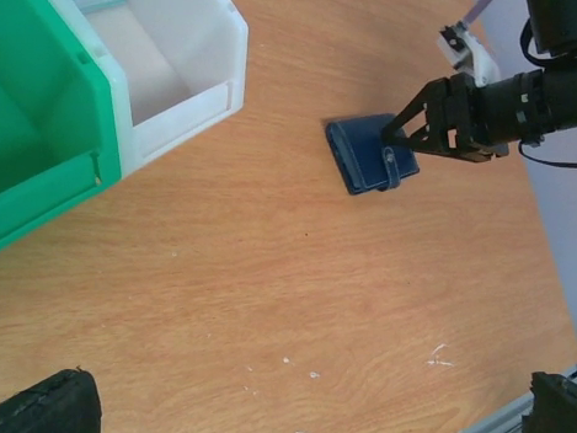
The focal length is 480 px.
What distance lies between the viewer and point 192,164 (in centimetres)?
36.6

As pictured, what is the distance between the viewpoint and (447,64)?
699 mm

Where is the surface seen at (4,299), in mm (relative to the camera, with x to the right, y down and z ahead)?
(-153, 45, 263)

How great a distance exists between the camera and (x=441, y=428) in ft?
1.50

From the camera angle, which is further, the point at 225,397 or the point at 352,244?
the point at 352,244

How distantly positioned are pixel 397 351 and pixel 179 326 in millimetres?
225

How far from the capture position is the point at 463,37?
1.453 ft

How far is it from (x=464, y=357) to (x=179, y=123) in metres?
0.39

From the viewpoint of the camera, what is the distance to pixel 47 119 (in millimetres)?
280

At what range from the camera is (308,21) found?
20.11 inches

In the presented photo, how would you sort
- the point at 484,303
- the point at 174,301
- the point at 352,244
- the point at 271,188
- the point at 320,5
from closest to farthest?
the point at 174,301 < the point at 271,188 < the point at 352,244 < the point at 320,5 < the point at 484,303

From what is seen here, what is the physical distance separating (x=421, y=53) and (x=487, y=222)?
0.807 feet

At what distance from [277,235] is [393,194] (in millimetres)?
173

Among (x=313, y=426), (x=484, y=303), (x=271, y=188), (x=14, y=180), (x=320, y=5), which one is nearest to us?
(x=14, y=180)

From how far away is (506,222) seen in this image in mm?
670

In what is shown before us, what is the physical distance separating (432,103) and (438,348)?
0.809 feet

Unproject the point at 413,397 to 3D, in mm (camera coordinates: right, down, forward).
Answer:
(118, 171, 444)

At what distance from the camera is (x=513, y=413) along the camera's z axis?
0.55 meters

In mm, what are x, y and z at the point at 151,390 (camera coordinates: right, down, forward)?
(-84, 107, 297)

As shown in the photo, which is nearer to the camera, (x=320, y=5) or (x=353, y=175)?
(x=353, y=175)

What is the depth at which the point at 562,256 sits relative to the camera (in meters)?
0.76

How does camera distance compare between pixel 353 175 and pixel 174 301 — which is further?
pixel 353 175

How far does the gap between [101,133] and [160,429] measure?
179 mm
